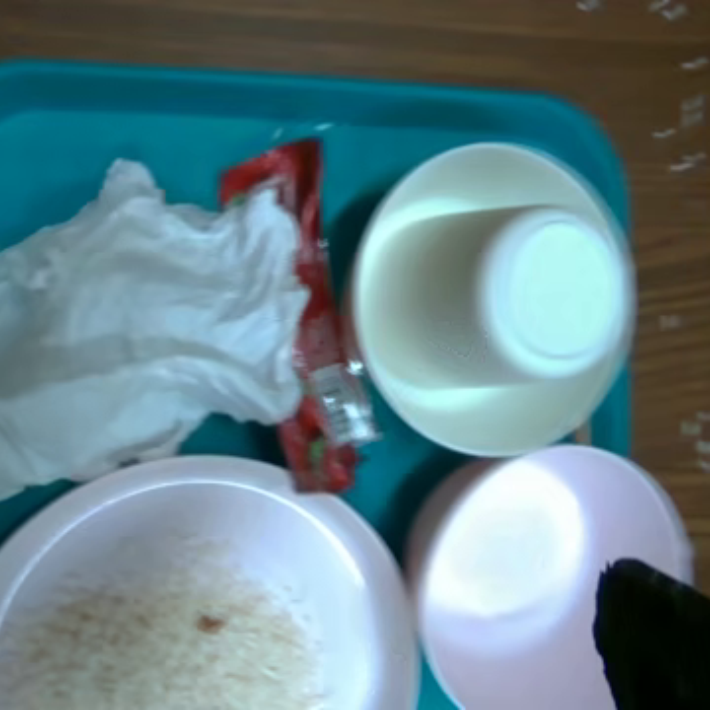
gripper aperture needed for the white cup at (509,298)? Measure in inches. 3.1 inches.
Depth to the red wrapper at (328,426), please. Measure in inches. 9.6 inches.
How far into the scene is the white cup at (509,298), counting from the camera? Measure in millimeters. 200 millimeters.
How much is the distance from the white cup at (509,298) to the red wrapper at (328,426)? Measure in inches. 3.2 inches.
